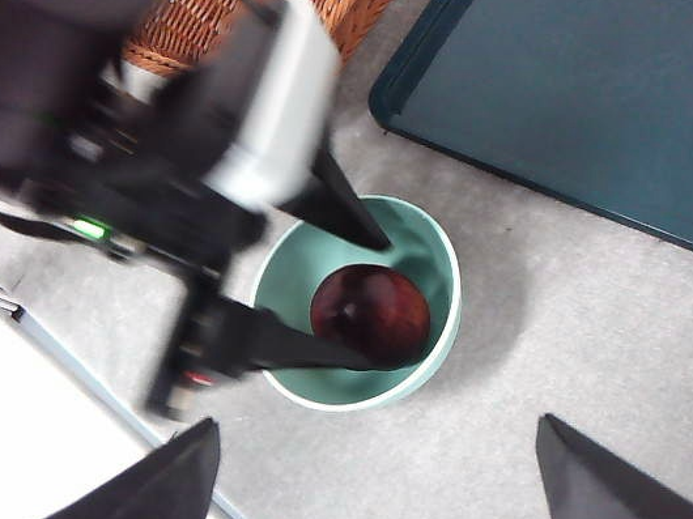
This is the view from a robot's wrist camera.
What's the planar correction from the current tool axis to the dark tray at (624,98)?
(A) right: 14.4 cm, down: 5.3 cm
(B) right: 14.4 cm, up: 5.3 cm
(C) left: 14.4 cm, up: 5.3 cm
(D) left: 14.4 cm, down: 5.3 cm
B

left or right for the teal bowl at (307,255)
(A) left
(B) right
A

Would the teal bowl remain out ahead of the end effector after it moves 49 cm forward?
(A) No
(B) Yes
A

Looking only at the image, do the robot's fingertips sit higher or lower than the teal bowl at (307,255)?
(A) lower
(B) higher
A

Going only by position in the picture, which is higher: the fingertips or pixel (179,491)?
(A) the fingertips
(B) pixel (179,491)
A

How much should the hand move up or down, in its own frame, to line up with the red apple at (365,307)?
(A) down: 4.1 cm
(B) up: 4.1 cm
A

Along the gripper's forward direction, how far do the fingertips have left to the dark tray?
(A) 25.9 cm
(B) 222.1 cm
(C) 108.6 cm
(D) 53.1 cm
A

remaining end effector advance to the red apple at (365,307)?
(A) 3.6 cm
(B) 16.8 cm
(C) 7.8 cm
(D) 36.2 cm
B

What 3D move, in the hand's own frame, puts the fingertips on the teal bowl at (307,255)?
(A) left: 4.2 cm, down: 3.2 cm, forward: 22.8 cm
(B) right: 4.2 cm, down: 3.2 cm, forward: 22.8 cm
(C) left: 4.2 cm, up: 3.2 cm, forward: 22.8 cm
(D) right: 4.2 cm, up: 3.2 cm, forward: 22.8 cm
A

